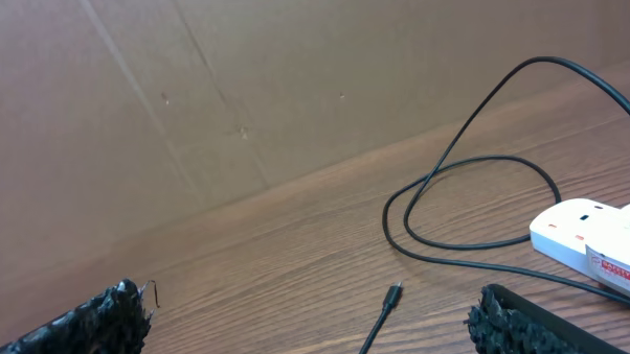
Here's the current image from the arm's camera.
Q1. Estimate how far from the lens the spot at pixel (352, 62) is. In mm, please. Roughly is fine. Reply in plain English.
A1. 568 mm or so.

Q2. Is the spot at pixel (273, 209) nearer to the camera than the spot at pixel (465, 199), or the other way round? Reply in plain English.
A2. It's the spot at pixel (465, 199).

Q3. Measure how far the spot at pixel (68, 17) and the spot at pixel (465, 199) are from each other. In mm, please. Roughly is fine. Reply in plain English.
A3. Straight line: 669 mm.

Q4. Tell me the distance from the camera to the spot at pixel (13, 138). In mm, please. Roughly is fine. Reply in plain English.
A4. 643 mm, roughly.

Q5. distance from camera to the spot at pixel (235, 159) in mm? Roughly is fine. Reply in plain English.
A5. I'd estimate 648 mm.

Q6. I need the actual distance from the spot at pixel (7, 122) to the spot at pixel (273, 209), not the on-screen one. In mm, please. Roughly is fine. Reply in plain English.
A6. Around 531 mm, point to point.

